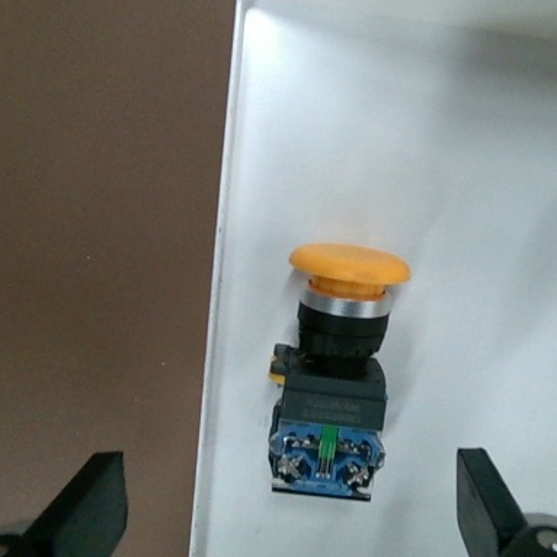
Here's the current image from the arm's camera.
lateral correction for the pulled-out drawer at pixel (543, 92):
Right by 8.6 cm
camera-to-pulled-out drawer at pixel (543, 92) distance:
19.5 cm
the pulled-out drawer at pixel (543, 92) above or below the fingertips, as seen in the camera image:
Above
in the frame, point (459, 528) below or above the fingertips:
Below
